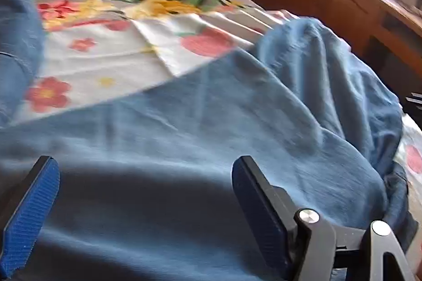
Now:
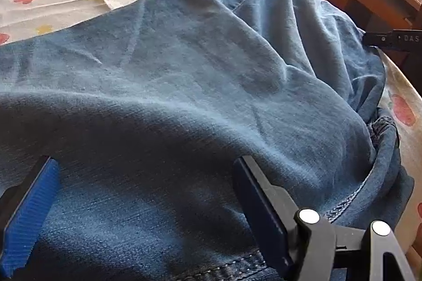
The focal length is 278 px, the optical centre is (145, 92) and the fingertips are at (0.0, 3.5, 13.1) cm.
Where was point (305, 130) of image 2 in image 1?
[335, 188]
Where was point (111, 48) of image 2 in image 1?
[182, 115]
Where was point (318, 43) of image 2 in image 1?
[345, 101]
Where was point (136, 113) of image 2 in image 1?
[217, 181]
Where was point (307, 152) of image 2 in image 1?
[337, 207]
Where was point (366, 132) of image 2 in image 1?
[382, 186]
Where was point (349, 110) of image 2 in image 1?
[370, 169]
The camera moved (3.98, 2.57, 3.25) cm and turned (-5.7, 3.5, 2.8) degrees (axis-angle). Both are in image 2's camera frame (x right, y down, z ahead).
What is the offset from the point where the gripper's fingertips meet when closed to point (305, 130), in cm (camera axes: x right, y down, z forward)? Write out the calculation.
Match in image 1: (335, 188)
Lens distortion: too large to triangulate
Depth ≈ 14.4 cm
Right of the camera ≈ 9.5 cm
Down from the camera ≈ 2.3 cm
Offset = (right, down, depth) - fingertips = (9.5, 2.3, 14.4) - (0.0, 3.5, 13.1) = (9.5, -1.2, 1.3) cm
Is that point where the fingertips would close? no
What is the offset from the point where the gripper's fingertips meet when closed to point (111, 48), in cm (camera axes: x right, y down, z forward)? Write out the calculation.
Match in image 1: (182, 115)
Lens distortion: small
Without the rotation = (182, 115) rotated by (5.7, -3.5, -2.8) degrees = (165, 86)
Shift in x = 165 - 111 = 54 px
Pixels from centre = 165 - 145 = 20 px
Depth = (focal length × move right - pixels from centre × move ahead) / shift = (278 × 3.98 - 20 × 3.25) / 54 = (1106.44 - 65) / 54 = 1041.44 / 54 = 19.3 cm
Right of the camera = (x - centre x) × depth / focal length = (111 - 145) × 19.3 / 278 = -2.4 cm
Down from the camera = (y - centre y) × depth / focal length = (48 - 92) × 19.3 / 278 = -3.1 cm
Offset = (right, down, depth) - fingertips = (-2.4, -3.1, 19.3) - (0.0, 3.5, 13.1) = (-2.4, -6.6, 6.2) cm
Is that point where the fingertips would close? no
